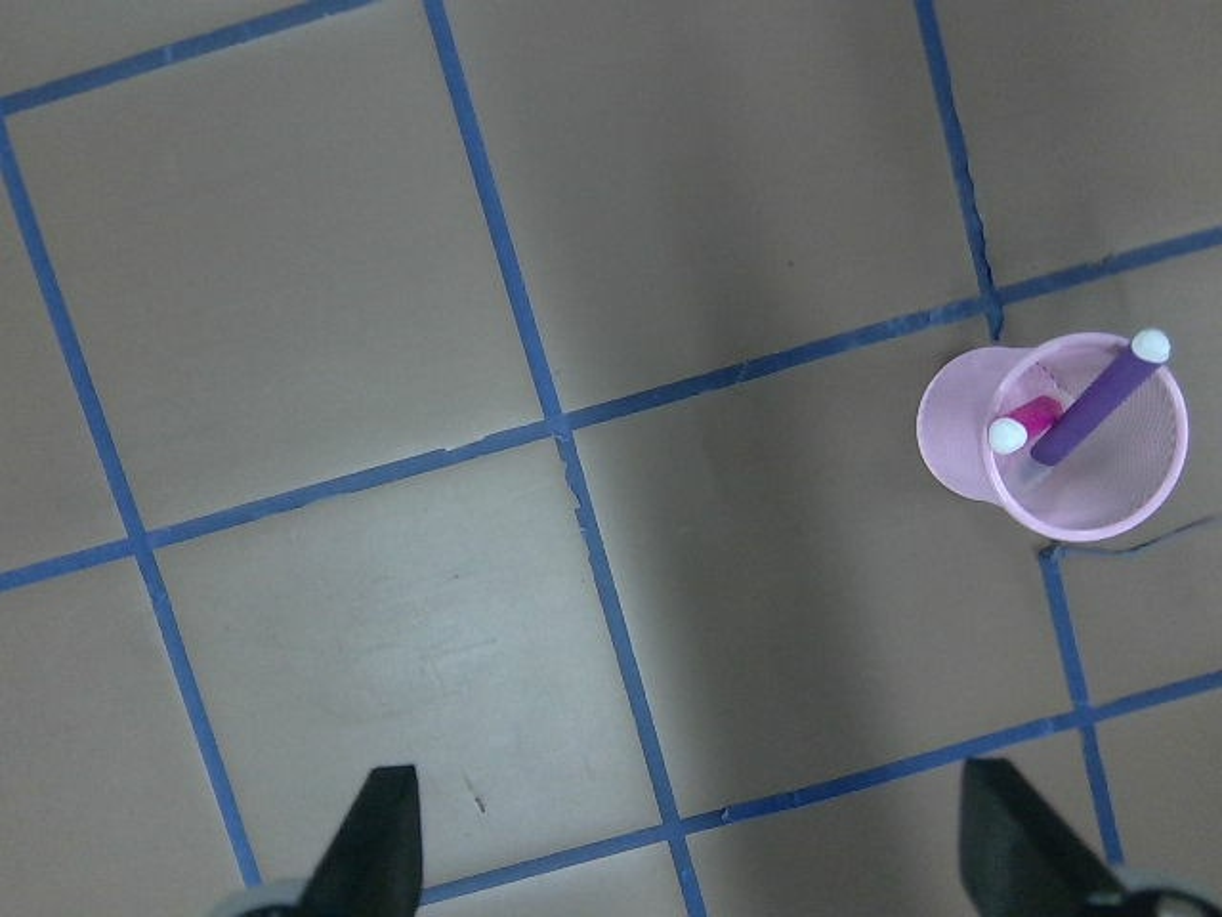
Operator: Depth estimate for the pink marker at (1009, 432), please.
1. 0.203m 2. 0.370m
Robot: 2
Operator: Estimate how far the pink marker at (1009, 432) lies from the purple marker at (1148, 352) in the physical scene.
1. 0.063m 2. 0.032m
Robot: 1
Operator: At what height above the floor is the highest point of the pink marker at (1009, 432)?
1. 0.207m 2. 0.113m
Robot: 2
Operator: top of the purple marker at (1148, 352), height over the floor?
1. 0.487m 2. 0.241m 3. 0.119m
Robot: 3
